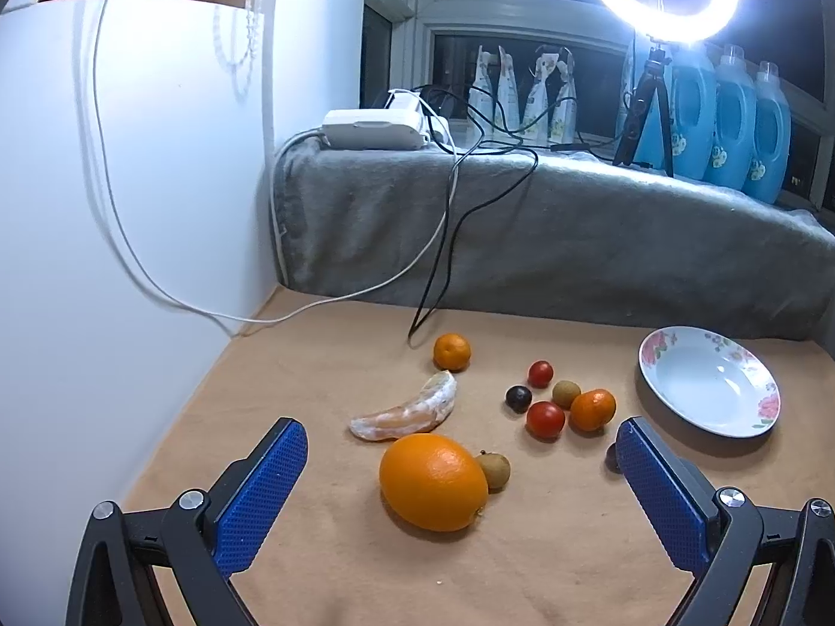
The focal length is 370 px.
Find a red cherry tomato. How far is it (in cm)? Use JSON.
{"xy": [544, 419], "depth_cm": 28.5}
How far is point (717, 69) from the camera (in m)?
0.478
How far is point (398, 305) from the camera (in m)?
0.463
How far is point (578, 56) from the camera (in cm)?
87.8
